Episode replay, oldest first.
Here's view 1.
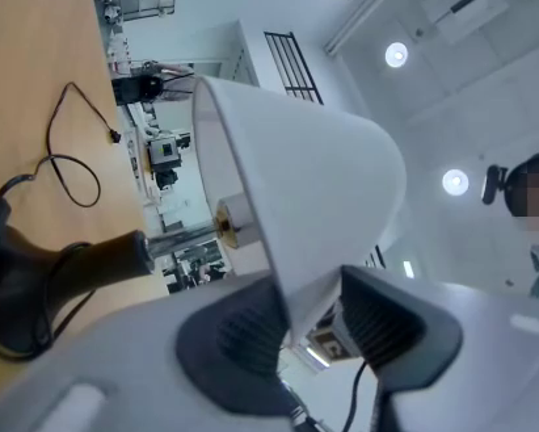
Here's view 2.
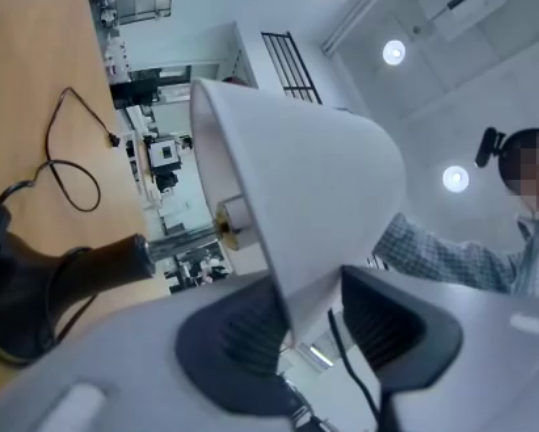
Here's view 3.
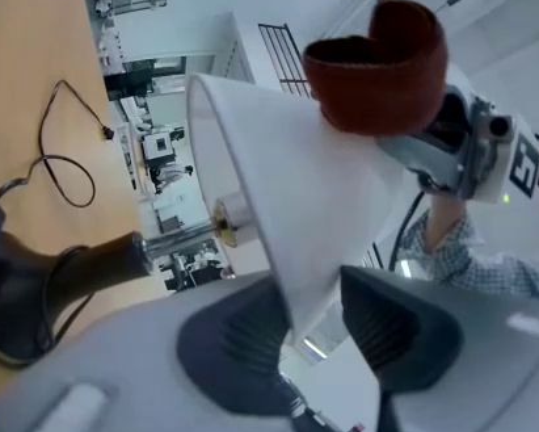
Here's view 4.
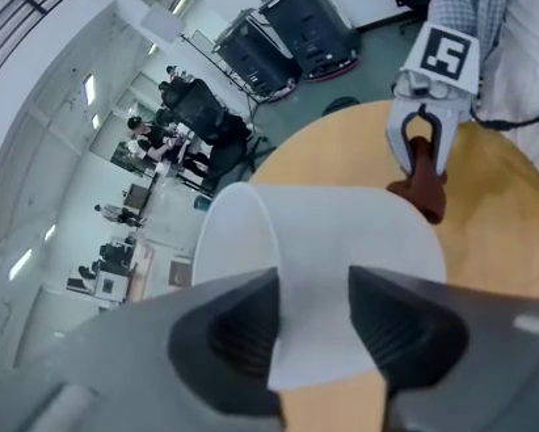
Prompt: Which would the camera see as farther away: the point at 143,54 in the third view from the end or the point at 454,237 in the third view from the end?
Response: It would be the point at 454,237 in the third view from the end.

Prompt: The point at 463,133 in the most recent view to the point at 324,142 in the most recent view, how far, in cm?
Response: About 39 cm apart.

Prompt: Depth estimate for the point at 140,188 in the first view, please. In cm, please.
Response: I'd estimate 223 cm.

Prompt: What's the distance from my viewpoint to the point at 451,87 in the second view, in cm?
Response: Estimated at 211 cm.

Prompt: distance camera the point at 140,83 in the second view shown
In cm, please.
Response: It's 307 cm away.

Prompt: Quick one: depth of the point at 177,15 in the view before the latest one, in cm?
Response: About 216 cm from the camera.

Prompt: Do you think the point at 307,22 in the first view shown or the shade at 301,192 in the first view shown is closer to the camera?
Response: I'd say the shade at 301,192 in the first view shown.

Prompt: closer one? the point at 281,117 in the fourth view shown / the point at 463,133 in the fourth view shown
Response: The point at 463,133 in the fourth view shown, I think.

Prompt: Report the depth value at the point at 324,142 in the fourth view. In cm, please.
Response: Roughly 56 cm.

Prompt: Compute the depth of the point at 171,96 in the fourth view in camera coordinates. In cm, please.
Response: 145 cm.

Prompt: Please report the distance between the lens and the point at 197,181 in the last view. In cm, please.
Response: 256 cm from the camera.

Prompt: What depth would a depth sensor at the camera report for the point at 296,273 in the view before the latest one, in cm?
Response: The point at 296,273 in the view before the latest one sits about 10 cm away.

